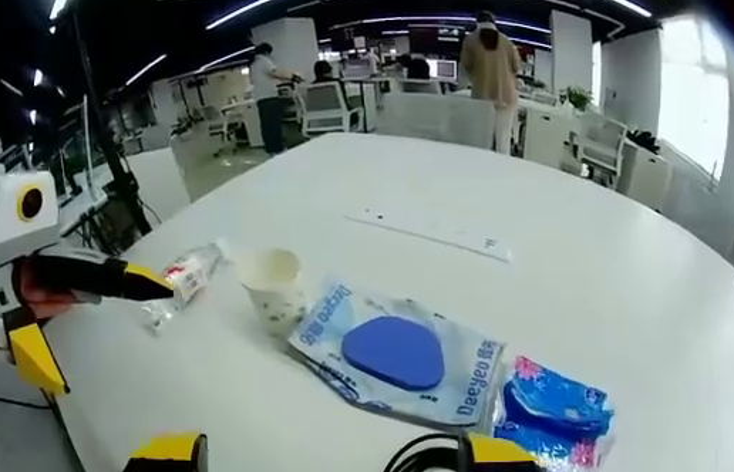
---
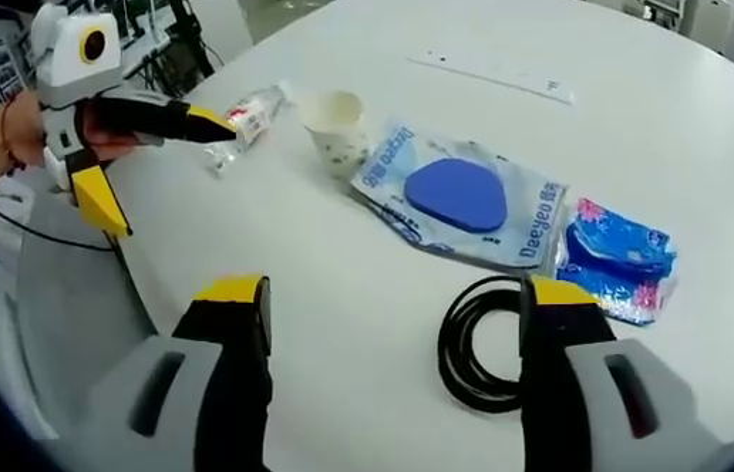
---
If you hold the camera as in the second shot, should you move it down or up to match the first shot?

up

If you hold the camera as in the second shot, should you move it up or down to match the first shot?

up

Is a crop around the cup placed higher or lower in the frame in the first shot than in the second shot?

lower

